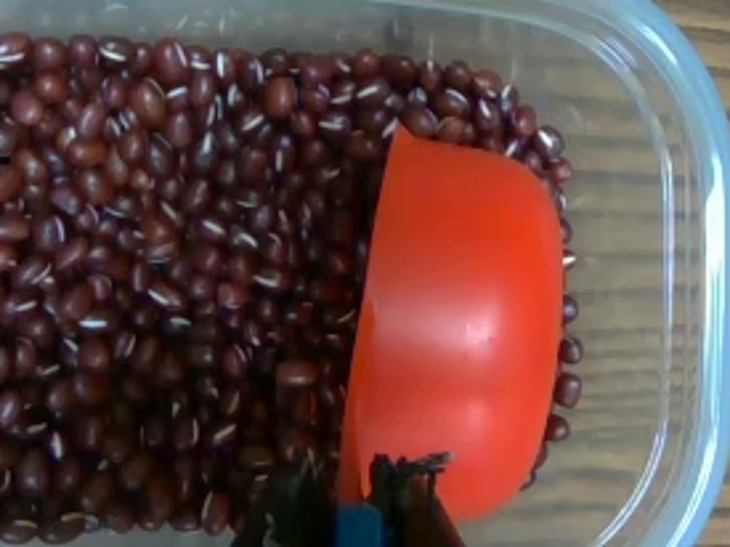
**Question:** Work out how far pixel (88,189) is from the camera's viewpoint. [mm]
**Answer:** 155 millimetres

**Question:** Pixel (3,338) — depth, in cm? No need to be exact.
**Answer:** 16 centimetres

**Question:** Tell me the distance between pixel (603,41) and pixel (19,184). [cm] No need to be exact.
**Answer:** 10 centimetres

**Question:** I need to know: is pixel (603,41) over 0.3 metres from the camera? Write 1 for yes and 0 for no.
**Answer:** 0

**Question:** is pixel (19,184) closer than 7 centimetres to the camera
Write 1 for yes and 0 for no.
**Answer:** 0

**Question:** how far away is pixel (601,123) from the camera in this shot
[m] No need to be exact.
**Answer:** 0.22 metres

